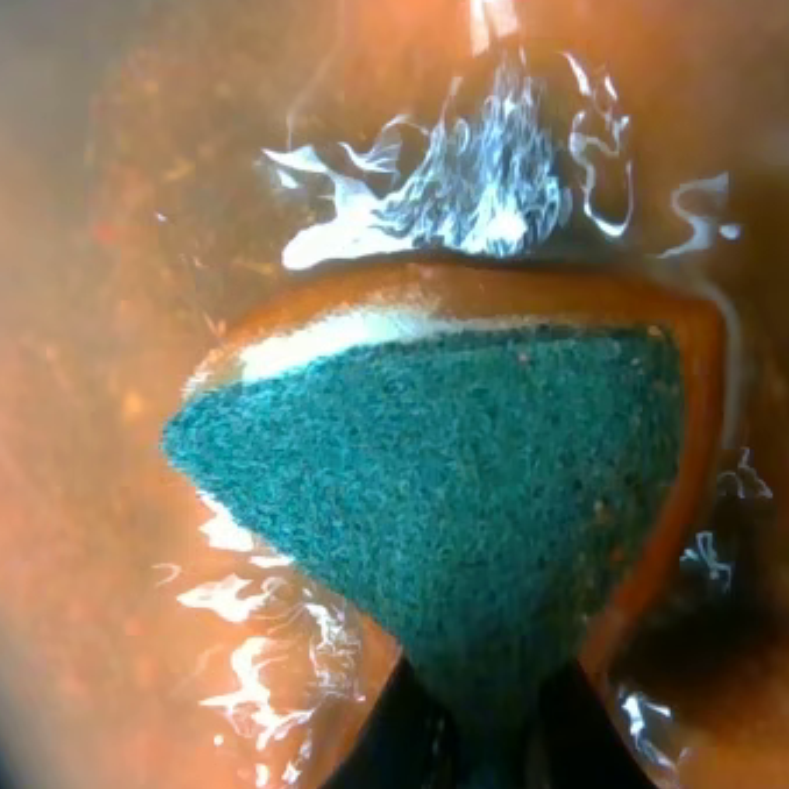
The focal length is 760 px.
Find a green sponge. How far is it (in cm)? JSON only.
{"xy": [450, 461], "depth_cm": 7.1}
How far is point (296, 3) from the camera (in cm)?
8.0
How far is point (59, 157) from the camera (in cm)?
9.1
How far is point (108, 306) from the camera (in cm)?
9.5
